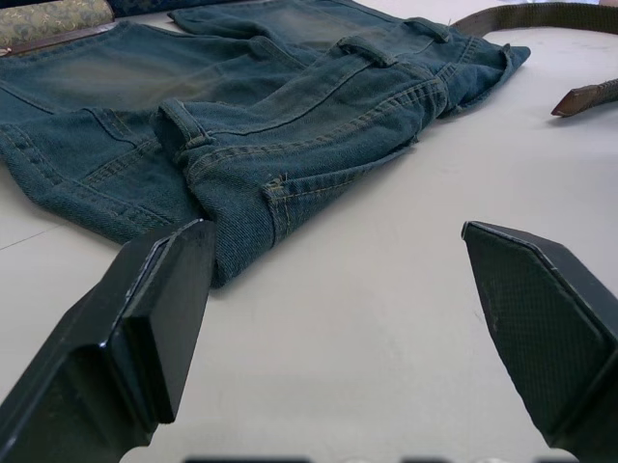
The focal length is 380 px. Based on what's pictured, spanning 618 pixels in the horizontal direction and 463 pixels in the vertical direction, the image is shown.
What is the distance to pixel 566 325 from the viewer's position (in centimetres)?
6.4

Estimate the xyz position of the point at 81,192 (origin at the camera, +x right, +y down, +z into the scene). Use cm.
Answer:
(-12.4, -2.0, 20.3)

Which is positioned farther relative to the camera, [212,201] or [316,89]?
[316,89]

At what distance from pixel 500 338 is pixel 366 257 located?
0.101 m

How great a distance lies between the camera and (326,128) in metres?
0.263

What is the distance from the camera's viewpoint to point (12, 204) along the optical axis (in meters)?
0.209

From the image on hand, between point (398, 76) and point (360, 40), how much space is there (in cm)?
5.7

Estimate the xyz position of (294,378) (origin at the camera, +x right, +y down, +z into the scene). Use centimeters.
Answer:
(-0.6, 5.4, 13.7)

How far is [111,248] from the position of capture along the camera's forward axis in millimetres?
187

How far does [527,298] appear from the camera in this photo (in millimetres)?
74

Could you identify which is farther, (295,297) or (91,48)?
(91,48)

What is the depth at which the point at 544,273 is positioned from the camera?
69 millimetres

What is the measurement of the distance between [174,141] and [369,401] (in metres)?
0.190

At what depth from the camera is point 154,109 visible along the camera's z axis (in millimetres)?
276

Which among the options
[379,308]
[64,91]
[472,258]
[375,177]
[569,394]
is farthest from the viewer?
[64,91]

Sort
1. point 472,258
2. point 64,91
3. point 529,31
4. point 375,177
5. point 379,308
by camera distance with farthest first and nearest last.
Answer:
1. point 529,31
2. point 64,91
3. point 375,177
4. point 379,308
5. point 472,258

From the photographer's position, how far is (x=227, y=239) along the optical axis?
17.9 centimetres

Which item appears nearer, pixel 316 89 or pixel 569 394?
pixel 569 394

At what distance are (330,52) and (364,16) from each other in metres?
0.178

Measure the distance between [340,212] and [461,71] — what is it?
0.668 ft

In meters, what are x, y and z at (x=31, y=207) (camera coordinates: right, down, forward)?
(-0.156, -0.012, 0.209)

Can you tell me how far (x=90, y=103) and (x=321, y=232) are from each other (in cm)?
21.8

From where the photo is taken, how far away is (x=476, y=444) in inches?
4.76
